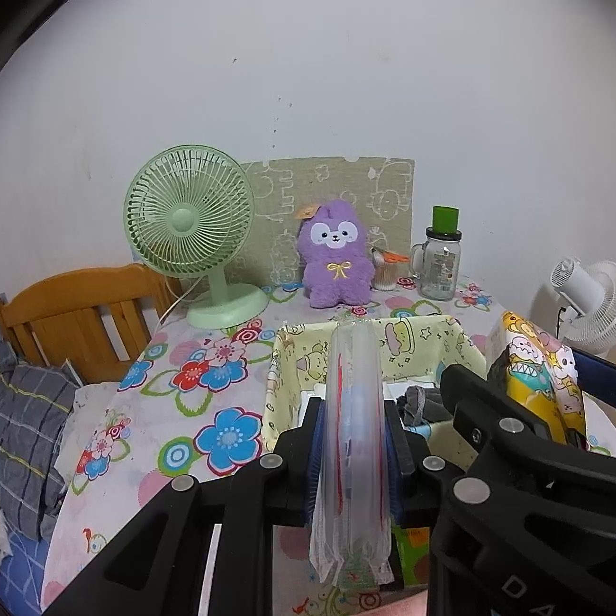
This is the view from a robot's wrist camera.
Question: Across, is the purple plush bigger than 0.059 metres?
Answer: Yes

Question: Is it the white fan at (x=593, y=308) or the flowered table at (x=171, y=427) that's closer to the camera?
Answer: flowered table

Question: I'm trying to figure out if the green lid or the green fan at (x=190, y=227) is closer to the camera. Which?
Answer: green fan

